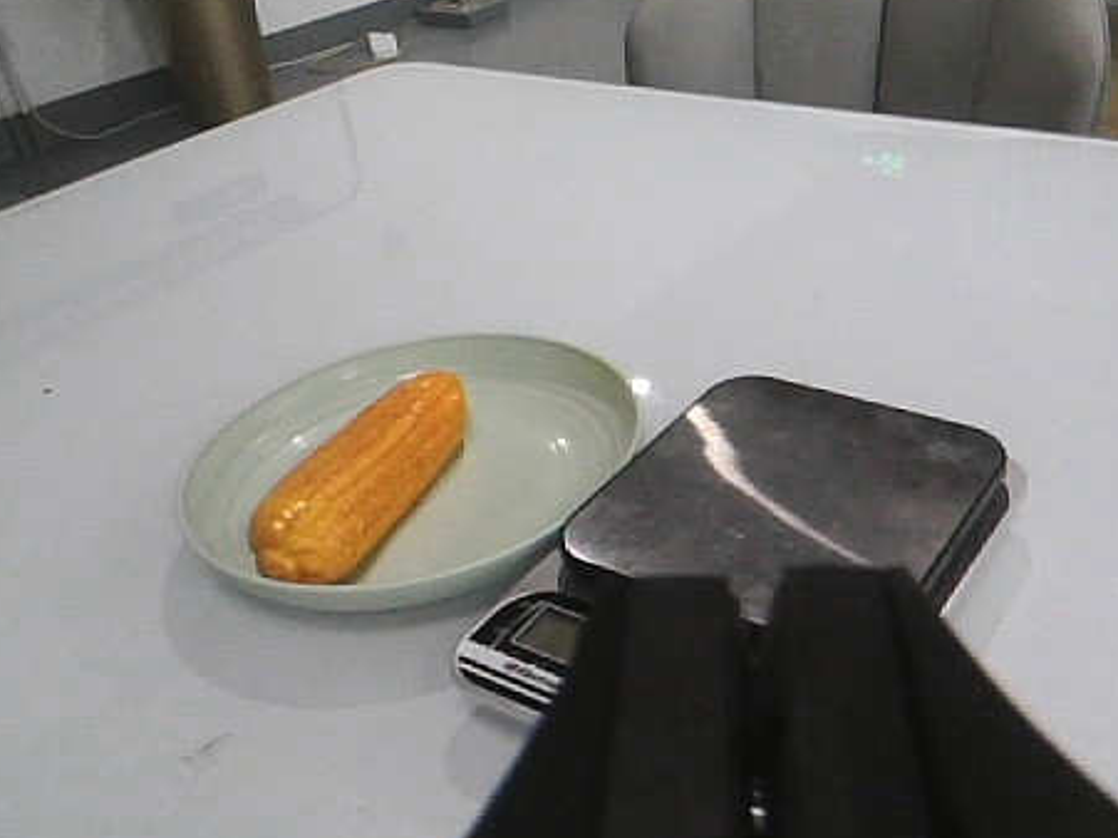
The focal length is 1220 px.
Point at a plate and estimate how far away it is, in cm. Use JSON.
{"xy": [554, 420], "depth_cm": 58.3}
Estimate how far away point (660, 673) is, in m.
0.096
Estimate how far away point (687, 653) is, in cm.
9.9
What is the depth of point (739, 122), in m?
0.980
